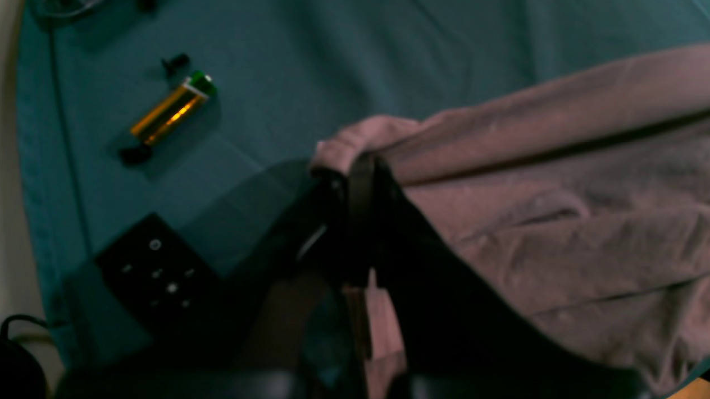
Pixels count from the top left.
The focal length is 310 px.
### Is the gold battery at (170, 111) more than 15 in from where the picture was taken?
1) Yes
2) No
2) No

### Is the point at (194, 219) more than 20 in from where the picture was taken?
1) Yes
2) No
2) No

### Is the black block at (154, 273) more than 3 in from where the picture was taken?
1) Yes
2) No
1) Yes

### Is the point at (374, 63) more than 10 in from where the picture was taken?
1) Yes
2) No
2) No

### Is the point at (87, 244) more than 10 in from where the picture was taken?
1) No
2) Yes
1) No

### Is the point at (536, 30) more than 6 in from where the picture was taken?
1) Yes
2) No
1) Yes

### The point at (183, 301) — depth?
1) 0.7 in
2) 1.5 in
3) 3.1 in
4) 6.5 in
4) 6.5 in

